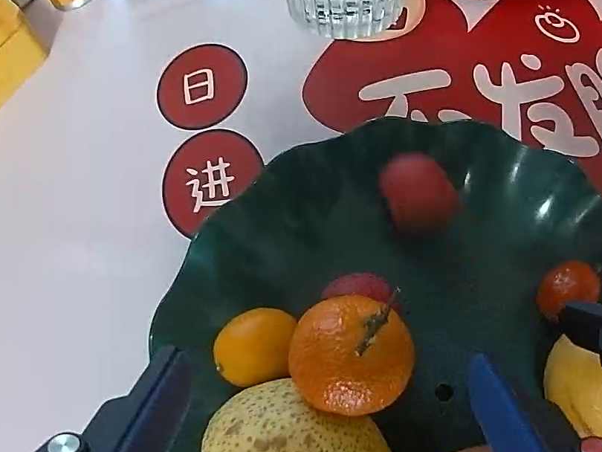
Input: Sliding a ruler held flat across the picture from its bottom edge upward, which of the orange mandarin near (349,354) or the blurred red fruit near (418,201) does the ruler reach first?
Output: The orange mandarin.
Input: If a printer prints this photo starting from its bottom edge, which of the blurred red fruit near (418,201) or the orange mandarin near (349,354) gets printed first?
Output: The orange mandarin.
